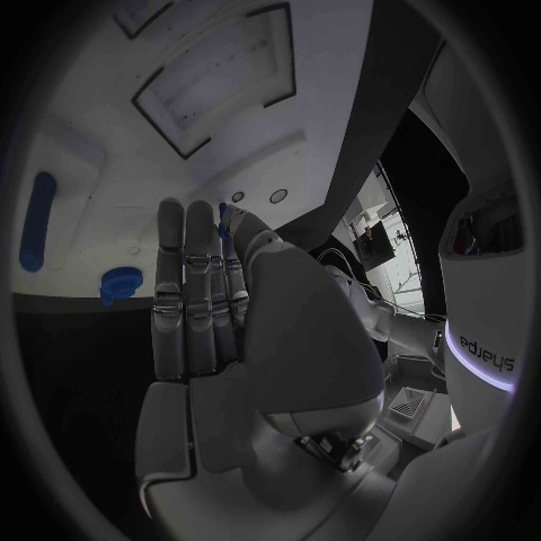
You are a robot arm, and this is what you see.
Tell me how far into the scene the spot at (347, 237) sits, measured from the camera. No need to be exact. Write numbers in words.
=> one hundred fifty-two centimetres
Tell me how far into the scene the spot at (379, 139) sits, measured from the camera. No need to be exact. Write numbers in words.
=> thirteen centimetres
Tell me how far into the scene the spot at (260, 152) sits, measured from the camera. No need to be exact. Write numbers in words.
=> eleven centimetres
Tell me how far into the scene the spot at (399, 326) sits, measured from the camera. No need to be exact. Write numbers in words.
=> thirty-eight centimetres
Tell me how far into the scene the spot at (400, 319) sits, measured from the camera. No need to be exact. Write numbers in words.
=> thirty-eight centimetres
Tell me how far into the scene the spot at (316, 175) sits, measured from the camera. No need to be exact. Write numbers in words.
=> sixteen centimetres
